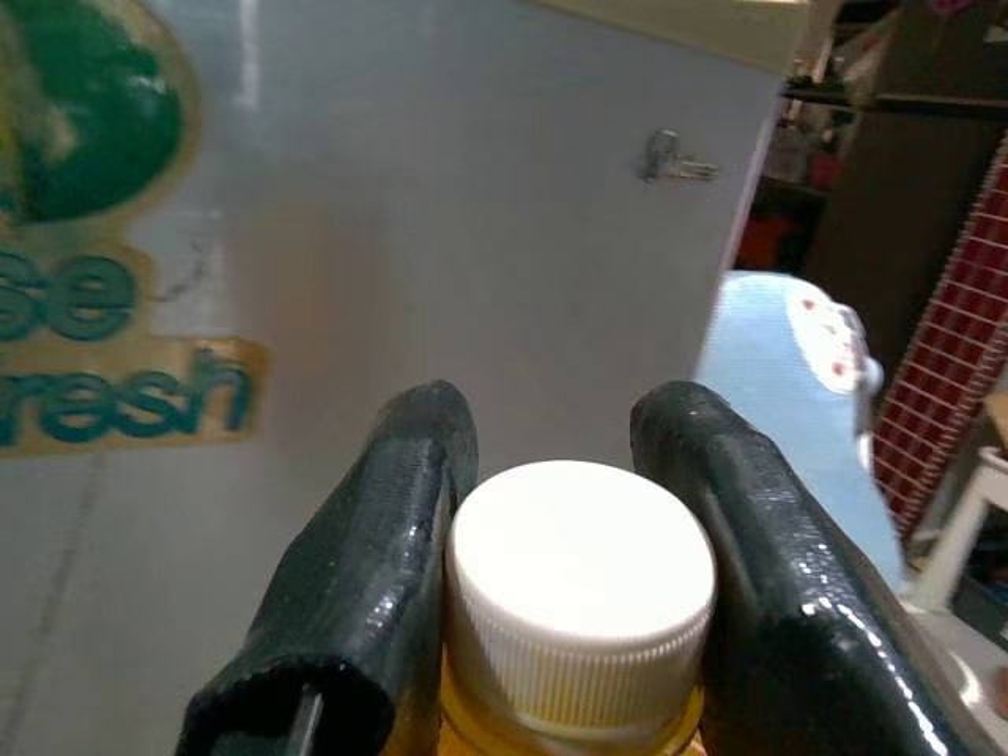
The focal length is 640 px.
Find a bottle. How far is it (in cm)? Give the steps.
Location: (574, 605)
Endpoints: (446, 606), (711, 614)
Size in pixels = sqrt((711 - 446)^2 + (614 - 606)^2) = 265 px
Real size ≈ 2.6 cm
Distance = focal length * real size / size in pixels = 640 * 2.6 / 265 = 6.3 cm
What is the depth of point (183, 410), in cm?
24.3
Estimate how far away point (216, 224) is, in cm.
22.0
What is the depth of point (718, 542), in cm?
6.7
